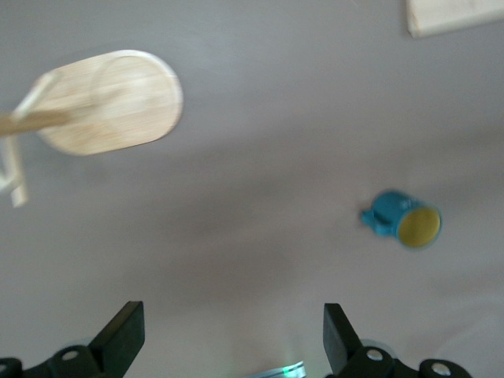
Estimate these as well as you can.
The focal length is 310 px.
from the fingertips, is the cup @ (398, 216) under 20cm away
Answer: No
